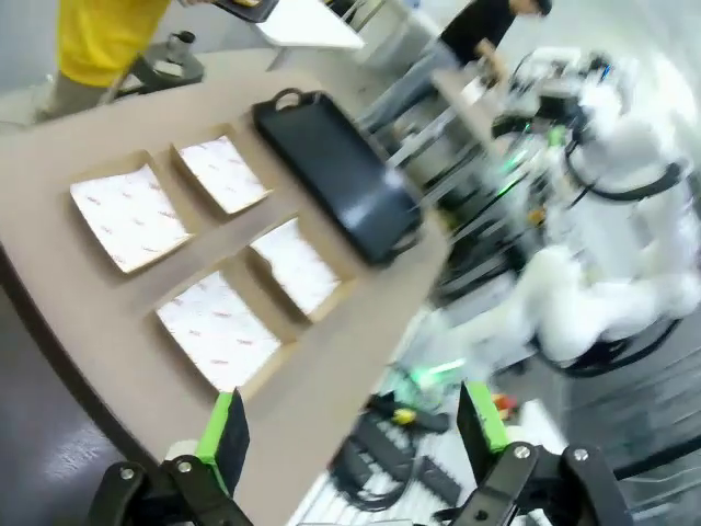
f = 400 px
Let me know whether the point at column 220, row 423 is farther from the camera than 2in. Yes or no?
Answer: Yes.
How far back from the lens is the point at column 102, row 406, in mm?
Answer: 299mm.
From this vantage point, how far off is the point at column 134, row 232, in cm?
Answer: 43.2cm.
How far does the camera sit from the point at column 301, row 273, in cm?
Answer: 59.6cm.
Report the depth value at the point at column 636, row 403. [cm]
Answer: 267.0cm.
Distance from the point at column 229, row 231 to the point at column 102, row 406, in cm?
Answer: 30.4cm.
